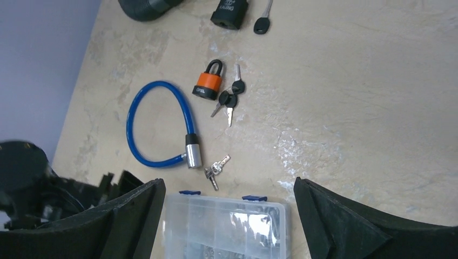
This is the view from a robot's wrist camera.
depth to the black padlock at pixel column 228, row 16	39.3 centimeters.
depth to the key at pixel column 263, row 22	37.8 centimeters.
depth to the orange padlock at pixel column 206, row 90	40.2 centimeters.
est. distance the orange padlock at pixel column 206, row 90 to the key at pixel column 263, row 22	14.4 centimeters.
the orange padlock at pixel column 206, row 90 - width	3.9 centimeters.
